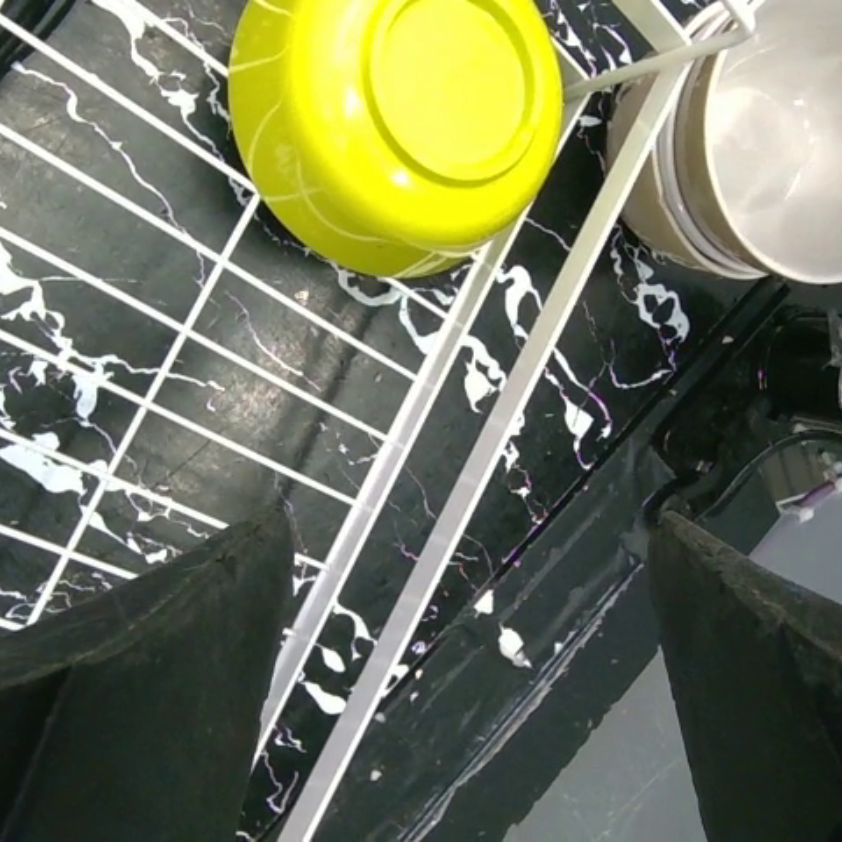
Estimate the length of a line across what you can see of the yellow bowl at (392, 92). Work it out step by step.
True size ≈ 10.1 cm
Opposite edges: (235, 138), (556, 138)
Apparent size = 556 − 235 = 321 px
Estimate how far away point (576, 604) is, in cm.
40.9
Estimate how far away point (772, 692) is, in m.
0.09
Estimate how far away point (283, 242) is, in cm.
29.9
